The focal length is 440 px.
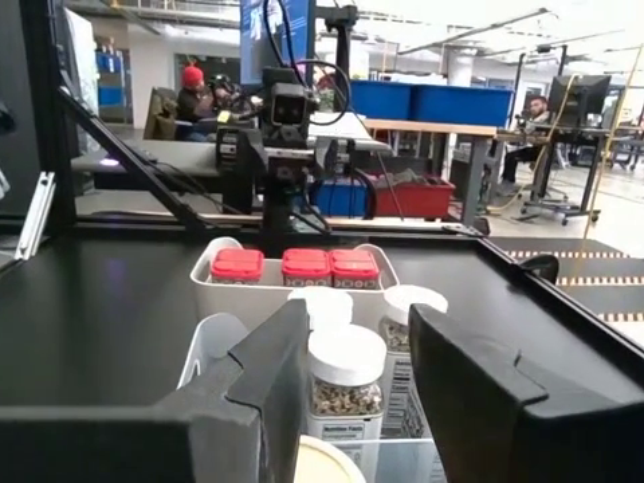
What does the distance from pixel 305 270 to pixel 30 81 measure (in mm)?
543

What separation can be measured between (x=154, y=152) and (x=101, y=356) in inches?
35.50

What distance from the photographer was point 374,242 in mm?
834

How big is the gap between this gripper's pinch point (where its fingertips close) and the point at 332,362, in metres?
0.126

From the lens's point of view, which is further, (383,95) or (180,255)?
(383,95)

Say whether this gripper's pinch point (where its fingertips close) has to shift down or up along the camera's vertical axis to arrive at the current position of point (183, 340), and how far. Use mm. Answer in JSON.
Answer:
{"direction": "down", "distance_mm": 81}

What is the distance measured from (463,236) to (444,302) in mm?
601

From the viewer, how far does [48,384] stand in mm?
360

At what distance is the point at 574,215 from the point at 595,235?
57.9 centimetres

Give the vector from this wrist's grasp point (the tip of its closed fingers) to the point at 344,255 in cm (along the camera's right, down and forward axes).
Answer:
(1.4, -0.4, 36.3)

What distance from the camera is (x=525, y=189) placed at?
4.658 m

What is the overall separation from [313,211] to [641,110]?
5.474 m

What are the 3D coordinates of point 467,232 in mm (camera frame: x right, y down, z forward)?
(299, -18, 895)

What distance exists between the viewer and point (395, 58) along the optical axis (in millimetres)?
4455

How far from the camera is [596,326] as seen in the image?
51.5 cm

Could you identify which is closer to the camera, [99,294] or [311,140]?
[99,294]

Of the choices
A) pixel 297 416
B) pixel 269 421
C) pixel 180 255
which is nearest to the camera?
pixel 269 421

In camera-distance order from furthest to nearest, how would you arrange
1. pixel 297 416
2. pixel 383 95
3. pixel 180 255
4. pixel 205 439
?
pixel 383 95, pixel 180 255, pixel 297 416, pixel 205 439

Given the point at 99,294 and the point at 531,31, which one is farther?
the point at 531,31

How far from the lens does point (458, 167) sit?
3.370m

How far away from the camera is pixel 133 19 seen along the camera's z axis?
4227mm

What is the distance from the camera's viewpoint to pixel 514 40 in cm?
444.1

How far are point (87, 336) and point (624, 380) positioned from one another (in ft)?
1.790

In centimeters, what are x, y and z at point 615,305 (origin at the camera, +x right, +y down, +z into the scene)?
(176.6, 38.5, 260.6)

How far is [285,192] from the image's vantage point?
74.9 centimetres

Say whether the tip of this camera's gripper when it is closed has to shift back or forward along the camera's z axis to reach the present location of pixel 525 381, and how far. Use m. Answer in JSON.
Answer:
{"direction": "back", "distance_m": 0.045}

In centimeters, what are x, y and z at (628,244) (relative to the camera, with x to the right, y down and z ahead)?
(257.0, 2.9, 363.0)
